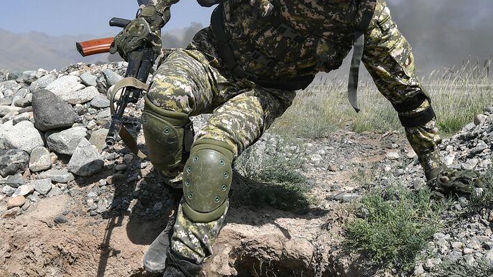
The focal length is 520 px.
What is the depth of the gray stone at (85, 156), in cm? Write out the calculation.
Edge pixels: (95, 146), (75, 175)
Physical span ≈ 25.5 cm
Span in pixels = sqrt((95 - 75)^2 + (175 - 146)^2) = 35 px
Depth = focal length * physical span / span in pixels = 520 * 25.5 / 35 = 378.9 cm
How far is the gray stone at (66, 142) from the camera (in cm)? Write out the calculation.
Edge pixels: (46, 145), (86, 133)
Physical span ≈ 31.6 cm
Span in pixels = sqrt((86 - 46)^2 + (145 - 133)^2) = 42 px
Depth = focal length * physical span / span in pixels = 520 * 31.6 / 42 = 391.2 cm
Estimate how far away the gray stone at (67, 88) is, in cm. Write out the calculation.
Edge pixels: (52, 92), (78, 76)
Physical span ≈ 26.5 cm
Span in pixels = sqrt((78 - 52)^2 + (92 - 76)^2) = 31 px
Depth = focal length * physical span / span in pixels = 520 * 26.5 / 31 = 444.5 cm
